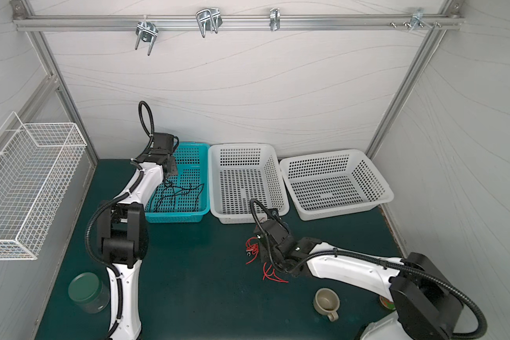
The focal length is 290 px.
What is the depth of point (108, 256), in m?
0.602
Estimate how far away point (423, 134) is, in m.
0.948
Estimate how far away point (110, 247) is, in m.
0.599
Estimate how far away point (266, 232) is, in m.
0.685
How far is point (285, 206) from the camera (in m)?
0.968
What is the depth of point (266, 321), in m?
0.829
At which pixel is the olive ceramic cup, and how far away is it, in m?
(326, 301), 0.855 m
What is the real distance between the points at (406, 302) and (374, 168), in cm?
74.7
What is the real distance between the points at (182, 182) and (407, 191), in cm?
83.0
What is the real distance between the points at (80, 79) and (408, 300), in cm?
110.6
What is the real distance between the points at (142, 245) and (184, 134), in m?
0.624
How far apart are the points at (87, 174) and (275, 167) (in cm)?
79.2
